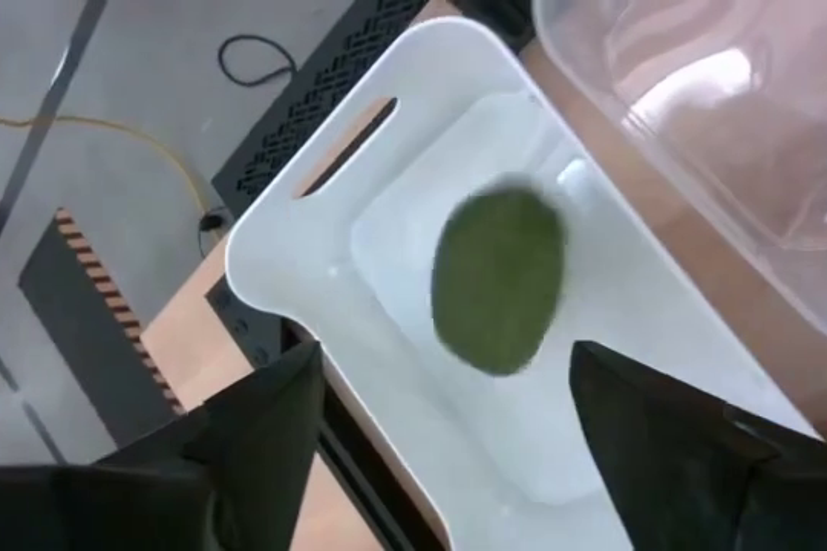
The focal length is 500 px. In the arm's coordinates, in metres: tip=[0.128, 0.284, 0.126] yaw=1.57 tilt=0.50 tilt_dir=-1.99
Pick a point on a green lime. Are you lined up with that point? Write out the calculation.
Green lime: pixel (498, 282)
Spot straight below the gripper: (553, 283)
Gap right in the image: about -0.026 m
Gap up in the image: about -0.001 m
Image right, in the arm's axes = (cos(yaw), sin(yaw)) = (cos(1.57), sin(1.57)) = (0.001, 1.000)
Image up, in the arm's axes = (-sin(yaw), cos(yaw)) = (-1.000, 0.001)
Move = gap right * image right + gap up * image up = -0.026 * (0.001, 1.000) + (-0.001) * (-1.000, 0.001) = (0.001, -0.026) m
New position = tip + move = (0.128, 0.284) + (0.001, -0.026) = (0.129, 0.258) m
Length of the move = sqrt(0.001^2 + (-0.026)^2) = 0.026 m
Lined up (within 0.02 m)? 0.026 >= 0.02, so no
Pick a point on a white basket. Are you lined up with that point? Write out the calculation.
White basket: pixel (365, 230)
Spot straight below the gripper: (553, 283)
Gap right in the image: about -0.097 m
Gap up in the image: about 0.022 m
Image right, in the arm's axes = (cos(yaw), sin(yaw)) = (cos(1.57), sin(1.57)) = (0.001, 1.000)
Image up, in the arm's axes = (-sin(yaw), cos(yaw)) = (-1.000, 0.001)
Move = gap right * image right + gap up * image up = -0.097 * (0.001, 1.000) + 0.022 * (-1.000, 0.001) = (-0.022, -0.097) m
New position = tip + move = (0.128, 0.284) + (-0.022, -0.097) = (0.106, 0.187) m
Length of the move = sqrt((-0.022)^2 + (-0.097)^2) = 0.099 m
Lined up (within 0.02 m)? 0.099 >= 0.02, so no
